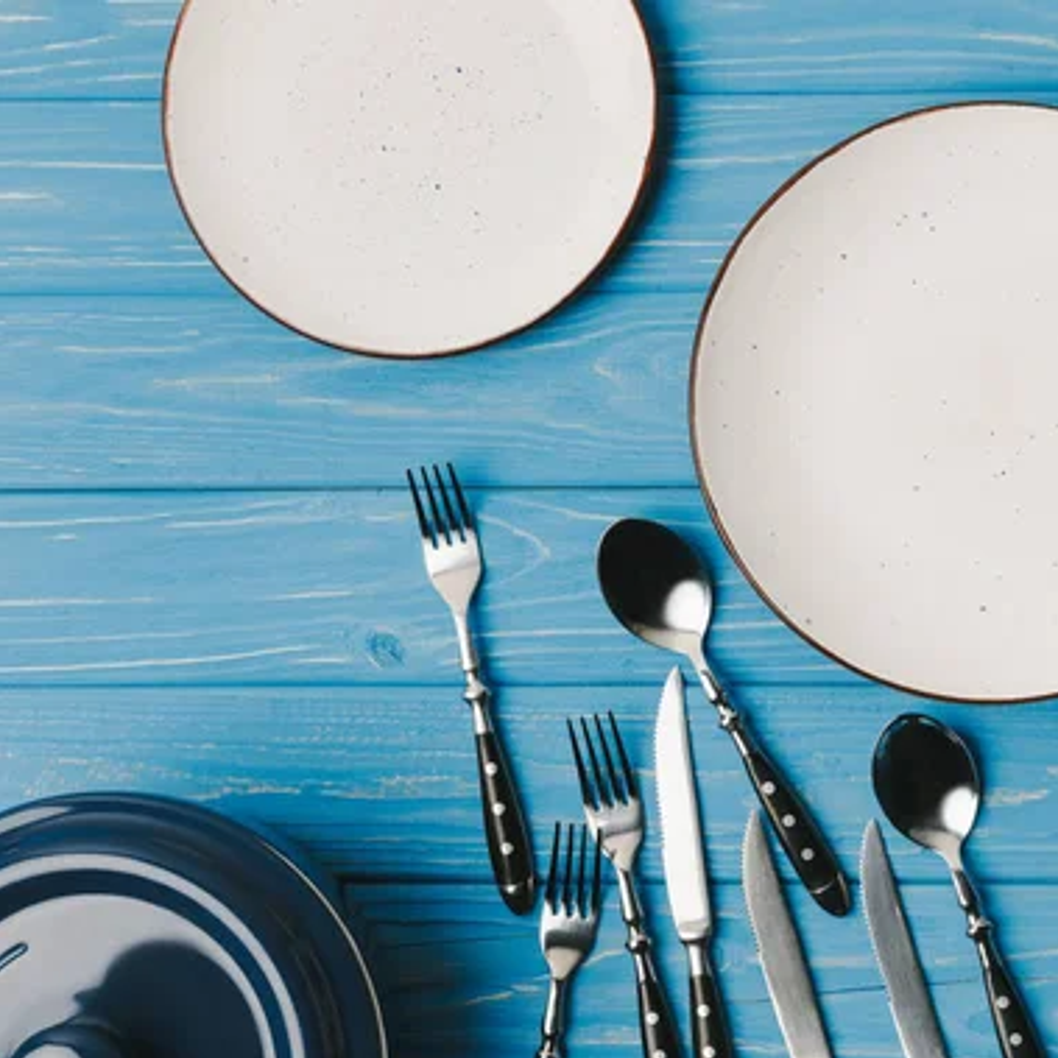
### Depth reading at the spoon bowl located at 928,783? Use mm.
roughly 894 millimeters

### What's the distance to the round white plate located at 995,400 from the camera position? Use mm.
roughly 890 millimeters

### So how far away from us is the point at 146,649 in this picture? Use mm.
roughly 919 millimeters

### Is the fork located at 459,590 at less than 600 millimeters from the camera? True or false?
false

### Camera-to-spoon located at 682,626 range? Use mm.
roughly 903 millimeters

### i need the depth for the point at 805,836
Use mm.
roughly 896 millimeters

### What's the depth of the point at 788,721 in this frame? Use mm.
roughly 911 millimeters

